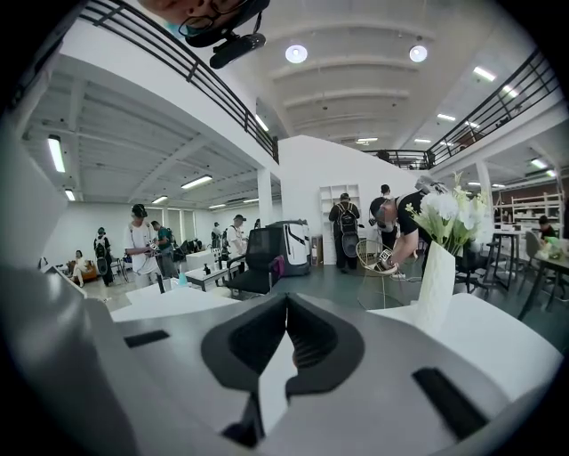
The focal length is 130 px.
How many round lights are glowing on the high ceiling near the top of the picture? Two round lights
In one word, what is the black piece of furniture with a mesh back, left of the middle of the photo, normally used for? Sitting
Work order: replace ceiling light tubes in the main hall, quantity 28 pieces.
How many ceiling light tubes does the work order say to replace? The work order says to replace 28 ceiling light tubes.
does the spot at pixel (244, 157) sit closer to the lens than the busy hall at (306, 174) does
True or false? true
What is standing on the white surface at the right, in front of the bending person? A white vase of flowers
